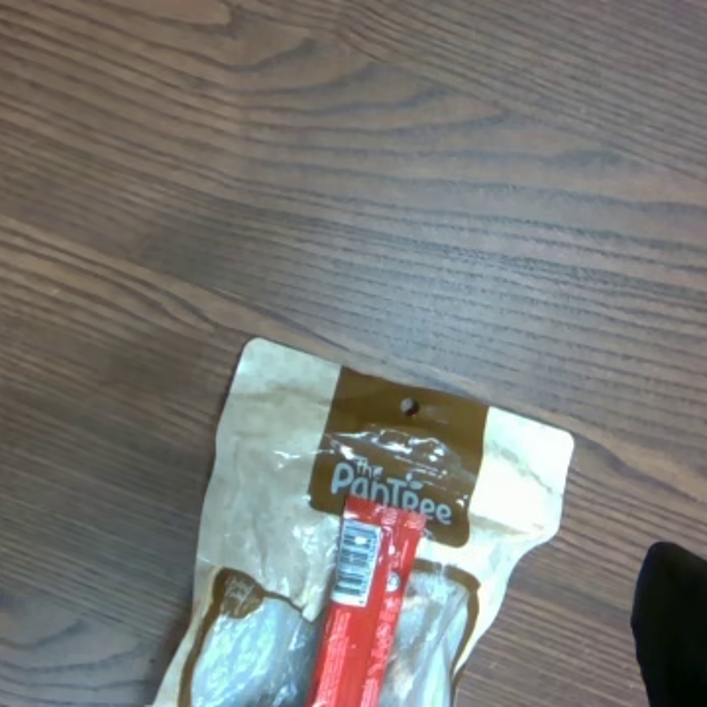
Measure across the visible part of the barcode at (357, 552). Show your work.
Real size: about 3.2 cm
Endpoints: (351, 603), (362, 523)
Size in the image = sqrt((362 - 351)^2 + (603 - 523)^2) = 81 px
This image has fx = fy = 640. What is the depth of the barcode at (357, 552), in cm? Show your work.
Depth = focal length * real size / size in the image = 640 * 3.2 / 81 = 25.3 cm
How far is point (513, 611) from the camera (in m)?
0.292
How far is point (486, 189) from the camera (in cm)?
28.6
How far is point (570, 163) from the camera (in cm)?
28.5
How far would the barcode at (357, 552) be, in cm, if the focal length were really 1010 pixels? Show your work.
Depth = focal length * real size / size in the image = 1010 * 3.2 / 81 = 39.9 cm
